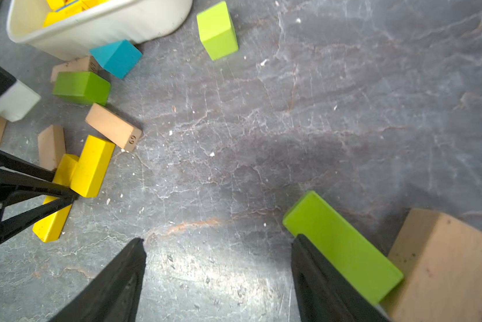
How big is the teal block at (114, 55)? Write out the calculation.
Actual size ≈ 4.1 cm
Edges: (103, 68), (128, 40)
Size in the image = sqrt((128 - 103)^2 + (68 - 40)^2) = 38 px
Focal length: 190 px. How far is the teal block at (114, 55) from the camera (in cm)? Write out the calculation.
Distance = focal length * actual size / size in the image = 190 * 4.1 / 38 = 20.5 cm
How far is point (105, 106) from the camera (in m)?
0.249
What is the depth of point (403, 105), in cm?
14.2
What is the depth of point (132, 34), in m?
0.220
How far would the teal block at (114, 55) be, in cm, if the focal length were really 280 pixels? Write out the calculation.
Distance = focal length * actual size / size in the image = 280 * 4.1 / 38 = 30.2 cm
